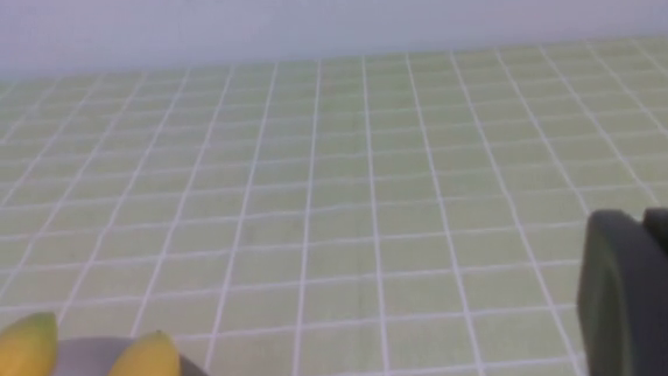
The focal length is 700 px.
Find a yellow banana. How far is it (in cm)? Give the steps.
Position in the image: (146, 371)
Edges: (114, 364), (180, 364)
Span in the image = 180 - 114 = 66 px
Actual span ≈ 3.0 cm
Depth = focal length · actual span / span in the image = 700 · 3.0 / 66 = 31.8 cm
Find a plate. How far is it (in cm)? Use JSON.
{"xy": [86, 360], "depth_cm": 38.1}
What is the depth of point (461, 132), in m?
0.597
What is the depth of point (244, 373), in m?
0.377
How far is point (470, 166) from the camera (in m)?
0.548
